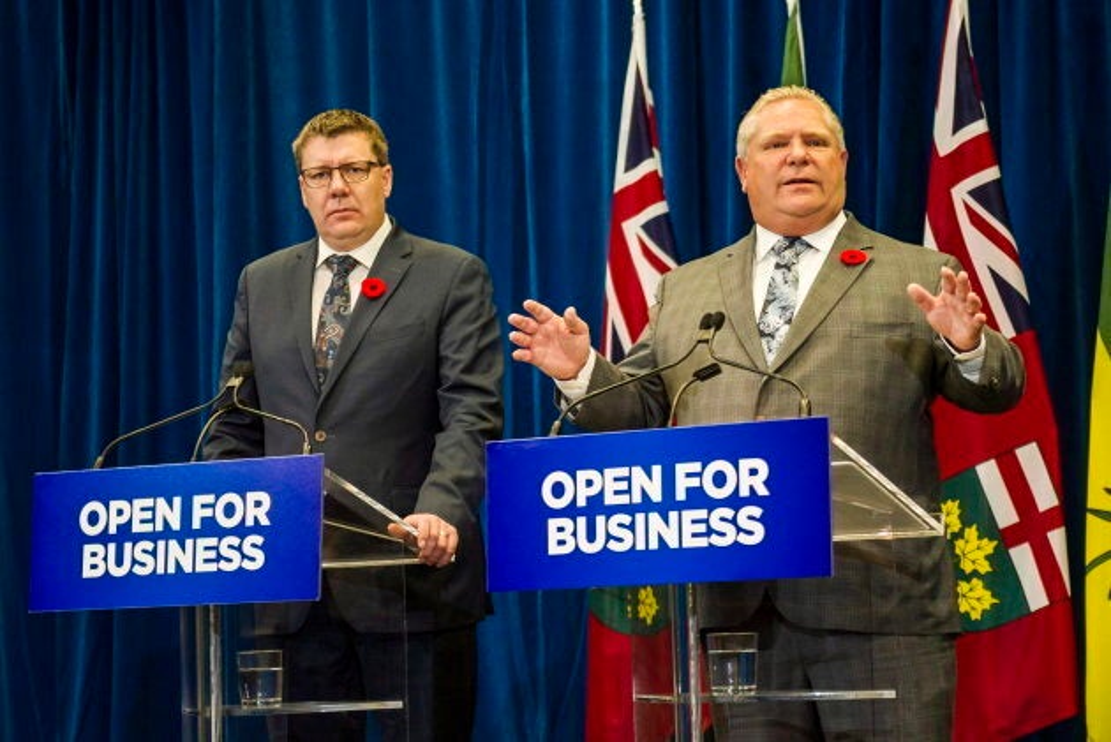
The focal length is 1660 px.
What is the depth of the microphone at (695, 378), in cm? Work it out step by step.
Opposite edges: (719, 364), (668, 424)
True size across the line of sight ≈ 12.0 cm
Size in the image = √((719 − 668)² + (424 − 364)²) = 79 px
Depth = focal length × true size ÷ size in the image = 1660 × 12.0 ÷ 79 = 252.2 cm
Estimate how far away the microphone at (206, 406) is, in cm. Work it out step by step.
Opposite edges: (92, 468), (251, 371)
True size across the line of sight ≈ 33.7 cm
Size in the image = √((251 − 92)² + (468 − 371)²) = 186 px
Depth = focal length × true size ÷ size in the image = 1660 × 33.7 ÷ 186 = 300.8 cm
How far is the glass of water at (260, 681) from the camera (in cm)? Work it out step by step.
Opposite edges: (260, 649), (260, 706)
True size across the line of sight ≈ 9.2 cm
Size in the image = 706 − 649 = 57 px
Depth = focal length × true size ÷ size in the image = 1660 × 9.2 ÷ 57 = 267.9 cm
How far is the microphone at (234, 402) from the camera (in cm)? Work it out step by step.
Opposite edges: (192, 449), (311, 449)
True size across the line of sight ≈ 21.6 cm
Size in the image = 311 − 192 = 119 px
Depth = focal length × true size ÷ size in the image = 1660 × 21.6 ÷ 119 = 301.3 cm
